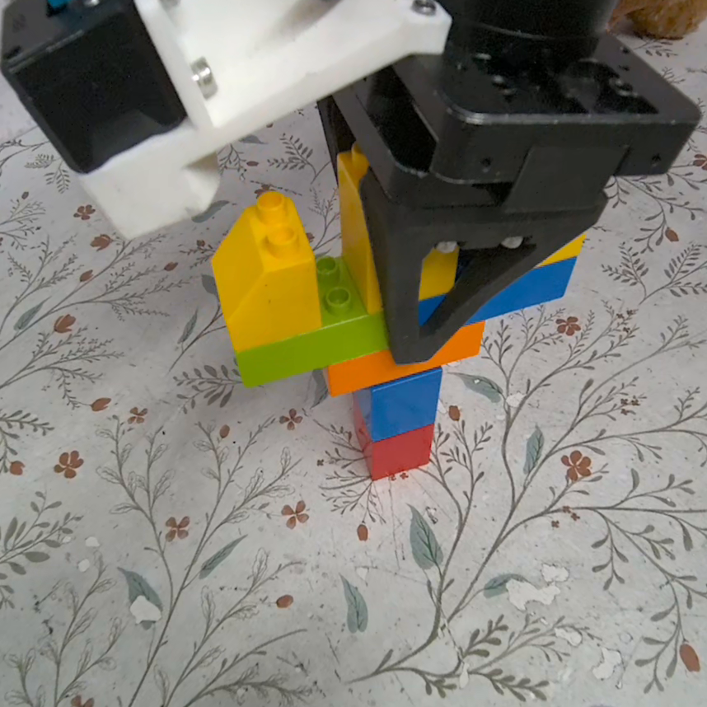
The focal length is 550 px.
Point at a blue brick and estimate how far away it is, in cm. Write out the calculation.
Pixel: (399, 405)
Endpoints: (364, 417), (438, 395)
Span in the image = sqrt((438 - 364)^2 + (417 - 395)^2) = 77 px
Actual span ≈ 3.3 cm
Depth = focal length * actual span / span in the image = 550 * 3.3 / 77 = 23.6 cm
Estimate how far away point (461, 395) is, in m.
0.31
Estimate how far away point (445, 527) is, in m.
0.27
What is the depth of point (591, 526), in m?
0.26
